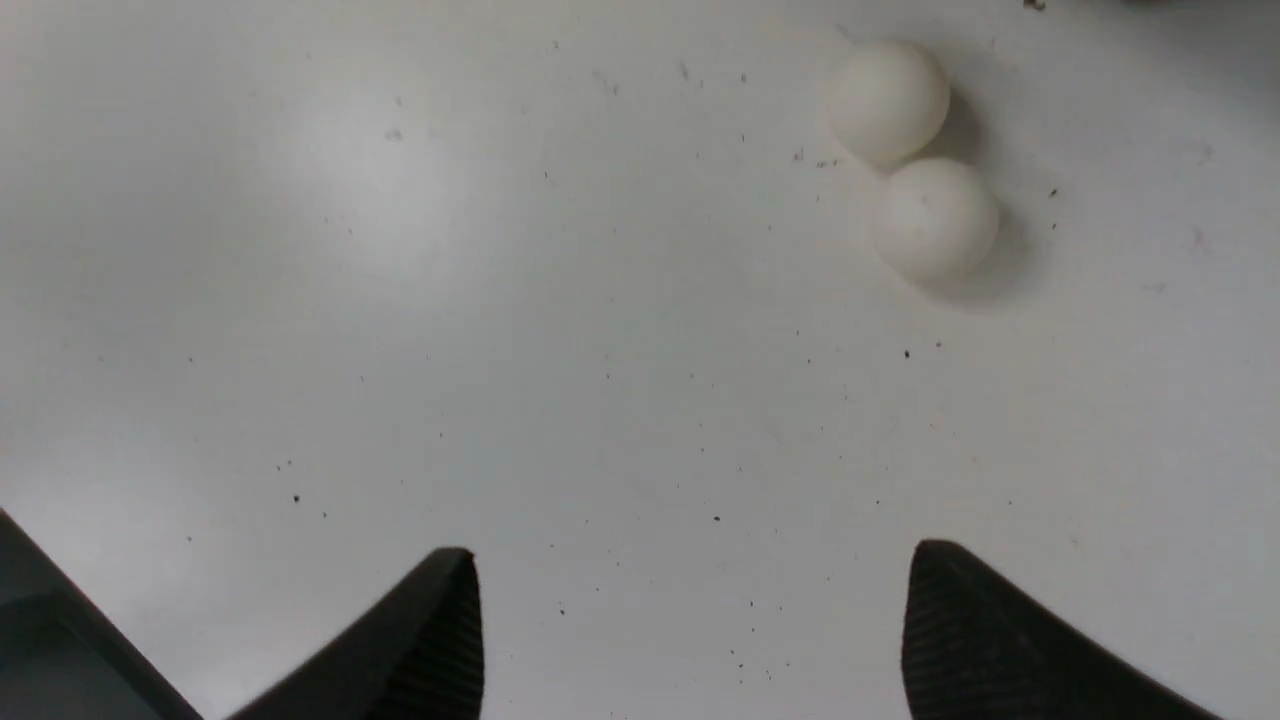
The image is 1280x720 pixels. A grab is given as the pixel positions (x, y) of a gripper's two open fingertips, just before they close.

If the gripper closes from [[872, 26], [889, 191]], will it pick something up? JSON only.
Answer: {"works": false, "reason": "blocked"}

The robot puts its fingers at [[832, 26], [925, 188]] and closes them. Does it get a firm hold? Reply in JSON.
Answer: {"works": false, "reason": "blocked"}

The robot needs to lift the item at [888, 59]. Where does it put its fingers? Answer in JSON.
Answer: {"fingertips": [[782, 108], [982, 110]]}

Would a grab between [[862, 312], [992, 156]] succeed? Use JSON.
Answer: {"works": true}

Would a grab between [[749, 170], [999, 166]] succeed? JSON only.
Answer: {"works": false, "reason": "slips"}

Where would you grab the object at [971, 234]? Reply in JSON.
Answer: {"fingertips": [[854, 179], [1001, 281]]}

